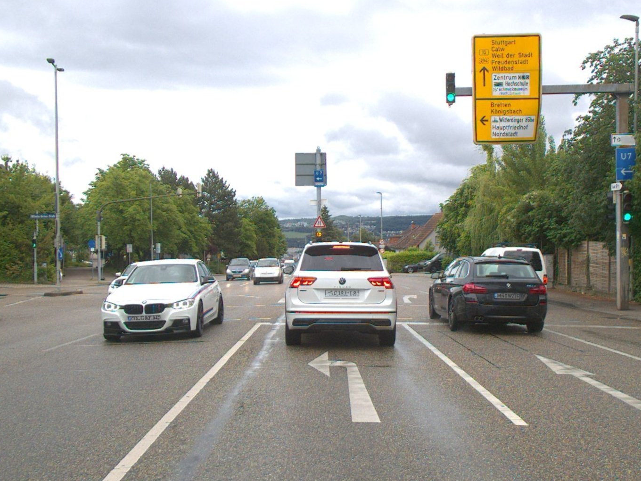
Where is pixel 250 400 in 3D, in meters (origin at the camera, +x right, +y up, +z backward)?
(-0.71, -1.54, -7.68)

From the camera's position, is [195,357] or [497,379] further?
[195,357]

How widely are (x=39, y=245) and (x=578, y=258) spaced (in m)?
33.1

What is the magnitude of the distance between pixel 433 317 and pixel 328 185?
30.6 m

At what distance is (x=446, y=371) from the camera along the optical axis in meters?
9.59

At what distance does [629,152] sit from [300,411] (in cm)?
1758

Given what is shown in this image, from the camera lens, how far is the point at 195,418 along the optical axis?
694 cm

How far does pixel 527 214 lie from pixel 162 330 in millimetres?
22528

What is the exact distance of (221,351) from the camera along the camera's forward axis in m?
11.7

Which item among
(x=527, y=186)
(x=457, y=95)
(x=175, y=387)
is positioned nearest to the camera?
(x=175, y=387)

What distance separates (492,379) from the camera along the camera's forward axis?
911 centimetres

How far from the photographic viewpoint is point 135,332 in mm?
14361

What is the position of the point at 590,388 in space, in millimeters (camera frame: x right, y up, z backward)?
(3061, -1602, -8550)

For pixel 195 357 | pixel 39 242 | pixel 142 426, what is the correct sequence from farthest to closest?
pixel 39 242 > pixel 195 357 > pixel 142 426

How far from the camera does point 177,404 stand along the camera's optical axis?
762 centimetres

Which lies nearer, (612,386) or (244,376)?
(612,386)

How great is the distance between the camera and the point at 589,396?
8052 mm

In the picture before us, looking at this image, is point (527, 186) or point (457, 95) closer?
point (457, 95)

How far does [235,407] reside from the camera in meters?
7.46

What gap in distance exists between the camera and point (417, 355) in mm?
11166

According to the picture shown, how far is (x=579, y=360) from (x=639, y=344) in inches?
109

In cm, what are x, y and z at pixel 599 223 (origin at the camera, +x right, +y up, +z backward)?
(1005, 58, -2719)

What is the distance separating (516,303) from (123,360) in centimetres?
707
